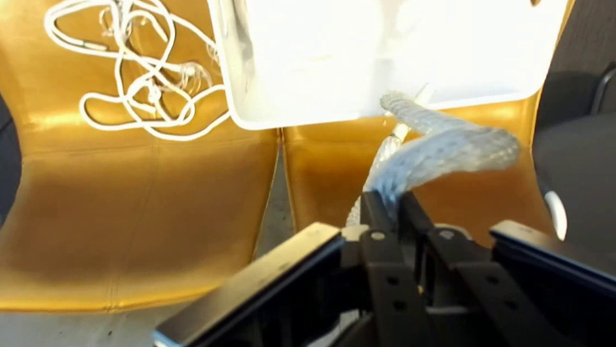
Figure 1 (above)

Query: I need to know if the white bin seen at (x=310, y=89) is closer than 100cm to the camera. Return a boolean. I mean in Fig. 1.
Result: True
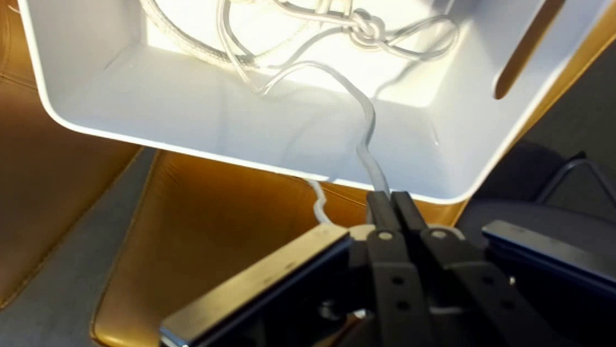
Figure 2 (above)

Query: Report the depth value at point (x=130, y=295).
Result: 41.6cm
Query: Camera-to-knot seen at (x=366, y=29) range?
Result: 43.8cm
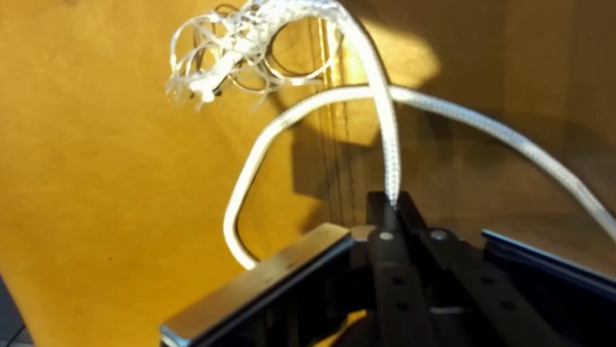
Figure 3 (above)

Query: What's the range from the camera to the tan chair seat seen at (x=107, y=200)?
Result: 22.1cm
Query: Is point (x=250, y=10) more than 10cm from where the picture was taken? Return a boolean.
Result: True
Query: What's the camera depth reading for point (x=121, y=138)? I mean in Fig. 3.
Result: 20.5cm
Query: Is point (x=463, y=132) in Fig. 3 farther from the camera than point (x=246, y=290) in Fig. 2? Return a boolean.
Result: True
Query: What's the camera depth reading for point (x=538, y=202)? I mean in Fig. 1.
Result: 60.1cm
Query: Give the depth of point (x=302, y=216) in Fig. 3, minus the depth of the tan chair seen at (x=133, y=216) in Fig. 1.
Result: -39.9cm
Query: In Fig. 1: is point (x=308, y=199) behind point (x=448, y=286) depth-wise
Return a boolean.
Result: True
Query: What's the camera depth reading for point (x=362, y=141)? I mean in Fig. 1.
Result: 68.1cm
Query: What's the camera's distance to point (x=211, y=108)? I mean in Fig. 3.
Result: 18.9cm
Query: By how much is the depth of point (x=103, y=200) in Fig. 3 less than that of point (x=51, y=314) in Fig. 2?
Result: 28.0cm
